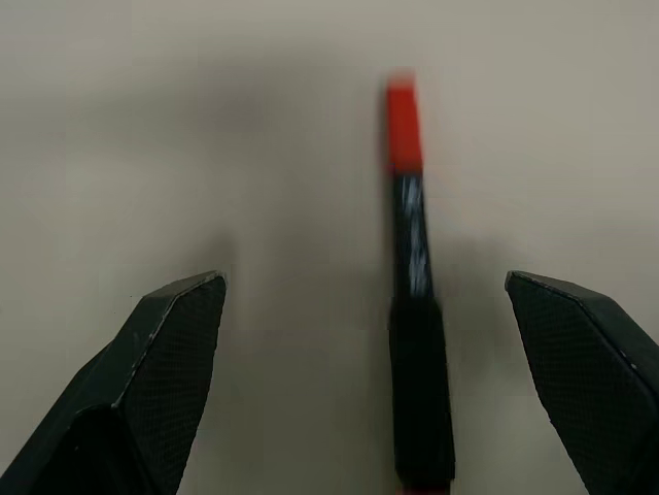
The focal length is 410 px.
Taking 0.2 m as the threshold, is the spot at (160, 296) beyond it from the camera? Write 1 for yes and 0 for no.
0
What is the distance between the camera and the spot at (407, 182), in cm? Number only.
12.0
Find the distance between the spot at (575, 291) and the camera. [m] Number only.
0.079
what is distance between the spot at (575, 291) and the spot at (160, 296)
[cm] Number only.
7.9
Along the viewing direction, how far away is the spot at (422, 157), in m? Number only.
0.130
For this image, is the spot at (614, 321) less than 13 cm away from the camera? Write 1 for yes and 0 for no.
1
